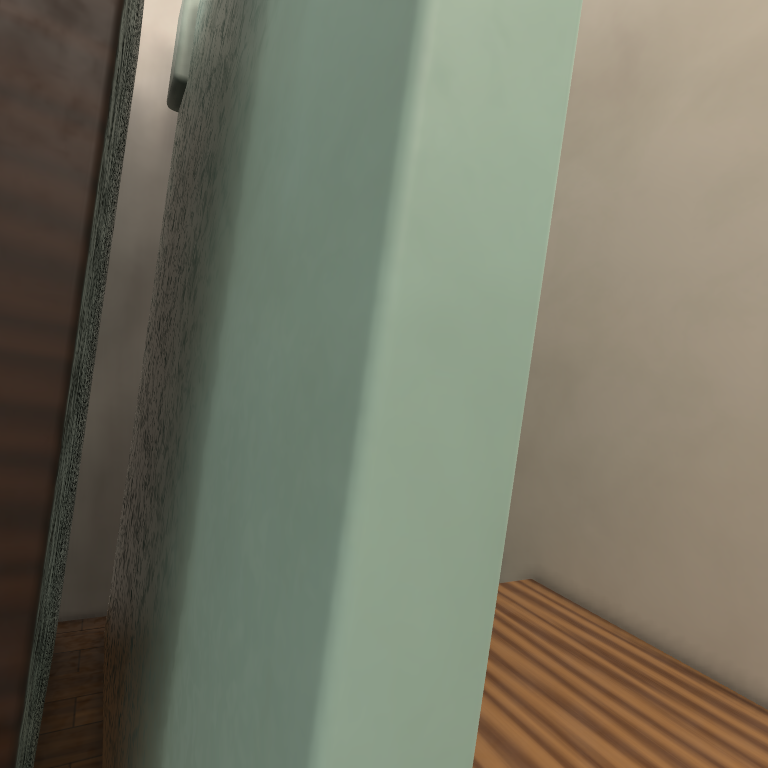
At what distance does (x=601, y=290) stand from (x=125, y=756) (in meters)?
1.30

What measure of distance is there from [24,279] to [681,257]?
1056 millimetres

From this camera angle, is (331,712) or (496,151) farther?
(496,151)

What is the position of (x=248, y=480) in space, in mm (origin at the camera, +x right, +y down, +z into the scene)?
(-113, 80, 386)

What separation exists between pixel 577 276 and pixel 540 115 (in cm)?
92.4

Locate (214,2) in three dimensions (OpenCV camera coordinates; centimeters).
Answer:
(-38.4, -86.4, 105.0)

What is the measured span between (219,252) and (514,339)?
1.572 ft

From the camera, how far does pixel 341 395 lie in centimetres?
25.7

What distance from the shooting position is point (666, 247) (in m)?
0.94

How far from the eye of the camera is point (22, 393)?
0.44 metres

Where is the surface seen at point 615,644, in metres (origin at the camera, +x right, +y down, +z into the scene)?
(0.431, 0.485, 0.862)

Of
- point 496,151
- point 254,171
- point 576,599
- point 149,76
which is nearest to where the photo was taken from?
point 496,151

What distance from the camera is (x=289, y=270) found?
36.1 centimetres

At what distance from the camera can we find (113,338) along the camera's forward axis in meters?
1.68

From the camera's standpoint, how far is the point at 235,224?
55.7cm

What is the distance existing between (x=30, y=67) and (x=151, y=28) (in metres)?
1.67

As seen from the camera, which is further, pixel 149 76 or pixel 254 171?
pixel 149 76

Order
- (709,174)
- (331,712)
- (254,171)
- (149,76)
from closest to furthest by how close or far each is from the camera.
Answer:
(331,712), (254,171), (709,174), (149,76)

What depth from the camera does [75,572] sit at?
167.5 centimetres

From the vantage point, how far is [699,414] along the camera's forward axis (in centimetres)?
85.6

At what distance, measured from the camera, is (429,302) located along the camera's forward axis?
0.25 meters

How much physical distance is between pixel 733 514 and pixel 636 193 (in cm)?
68.0
